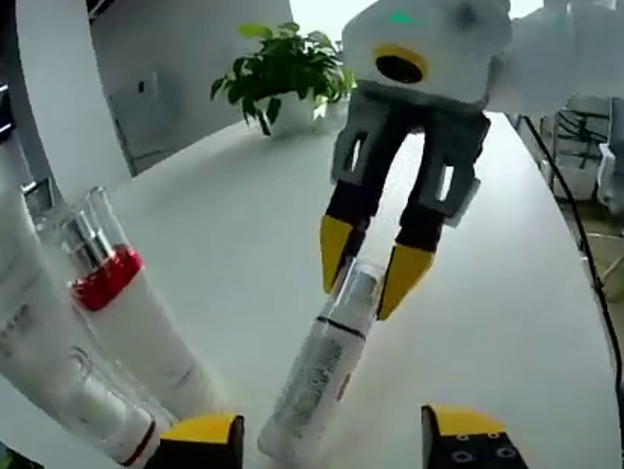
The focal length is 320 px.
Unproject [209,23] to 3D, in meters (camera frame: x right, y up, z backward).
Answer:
(-0.886, 1.783, -2.160)

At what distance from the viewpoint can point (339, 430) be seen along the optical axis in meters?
0.164

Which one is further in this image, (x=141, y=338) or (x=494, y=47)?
(x=141, y=338)

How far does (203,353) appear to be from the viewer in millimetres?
242

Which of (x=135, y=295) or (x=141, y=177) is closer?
(x=135, y=295)

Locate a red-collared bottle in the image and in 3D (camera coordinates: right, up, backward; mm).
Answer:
(129, 316), at (-87, -36, -129)

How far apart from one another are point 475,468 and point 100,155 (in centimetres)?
303.2

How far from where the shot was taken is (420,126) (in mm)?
177

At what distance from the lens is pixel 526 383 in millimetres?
153

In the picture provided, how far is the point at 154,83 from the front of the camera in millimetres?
2579

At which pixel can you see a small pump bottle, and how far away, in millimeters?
(322, 366), 149 millimeters

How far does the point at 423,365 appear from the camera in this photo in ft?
0.623

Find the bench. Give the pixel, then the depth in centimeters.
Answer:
(511, 279), 23.5 centimeters

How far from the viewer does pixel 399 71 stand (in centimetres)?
13.2

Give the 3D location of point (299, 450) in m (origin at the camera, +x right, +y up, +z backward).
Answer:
(-0.008, -0.107, -0.134)

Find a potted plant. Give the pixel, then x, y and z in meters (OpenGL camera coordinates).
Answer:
(280, 74), at (-0.088, 0.418, -0.761)

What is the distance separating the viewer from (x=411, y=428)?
6.02 inches

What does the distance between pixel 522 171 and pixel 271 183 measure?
419mm

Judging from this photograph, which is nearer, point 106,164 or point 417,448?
point 417,448

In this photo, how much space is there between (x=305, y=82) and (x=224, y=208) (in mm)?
461

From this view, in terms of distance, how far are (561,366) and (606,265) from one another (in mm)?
1640
